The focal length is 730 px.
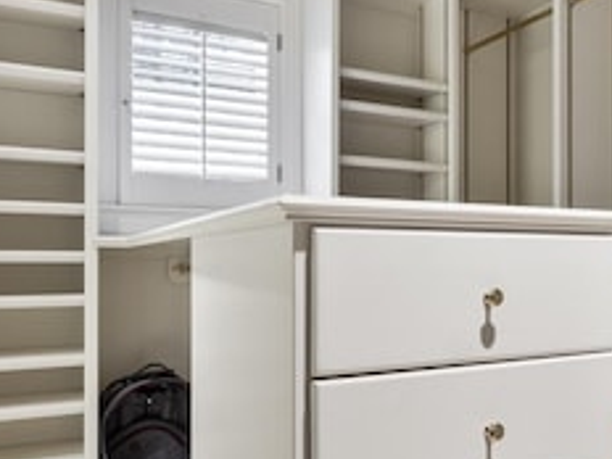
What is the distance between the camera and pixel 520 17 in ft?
11.3

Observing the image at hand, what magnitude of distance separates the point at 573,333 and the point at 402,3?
96.8 inches

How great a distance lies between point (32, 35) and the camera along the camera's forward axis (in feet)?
8.83

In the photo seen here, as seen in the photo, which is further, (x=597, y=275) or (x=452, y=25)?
(x=452, y=25)

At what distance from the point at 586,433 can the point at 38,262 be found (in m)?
1.90

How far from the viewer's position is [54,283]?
2.64 metres

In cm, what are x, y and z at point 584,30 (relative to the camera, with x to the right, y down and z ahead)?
(116, -82, 292)

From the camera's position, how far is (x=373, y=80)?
294 centimetres

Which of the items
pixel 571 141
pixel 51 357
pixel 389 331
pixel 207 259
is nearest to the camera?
pixel 389 331

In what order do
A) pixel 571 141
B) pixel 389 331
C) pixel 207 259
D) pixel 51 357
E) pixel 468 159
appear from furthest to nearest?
pixel 468 159 → pixel 571 141 → pixel 51 357 → pixel 207 259 → pixel 389 331

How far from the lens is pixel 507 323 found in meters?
1.06

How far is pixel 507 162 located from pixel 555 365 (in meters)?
2.56

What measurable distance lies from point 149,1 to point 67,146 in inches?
24.7

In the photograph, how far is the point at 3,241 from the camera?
8.59 feet

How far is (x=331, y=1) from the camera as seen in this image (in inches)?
113

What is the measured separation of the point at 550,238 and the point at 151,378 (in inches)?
74.0

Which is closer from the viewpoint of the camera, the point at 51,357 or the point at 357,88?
the point at 51,357

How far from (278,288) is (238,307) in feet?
0.62

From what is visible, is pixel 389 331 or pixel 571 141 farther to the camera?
pixel 571 141

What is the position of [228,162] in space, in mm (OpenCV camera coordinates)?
(-275, -251, 2939)

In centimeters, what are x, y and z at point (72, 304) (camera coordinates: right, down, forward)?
(-70, 24, 239)

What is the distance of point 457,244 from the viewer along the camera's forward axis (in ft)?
3.35

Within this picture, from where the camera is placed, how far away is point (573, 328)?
3.64ft
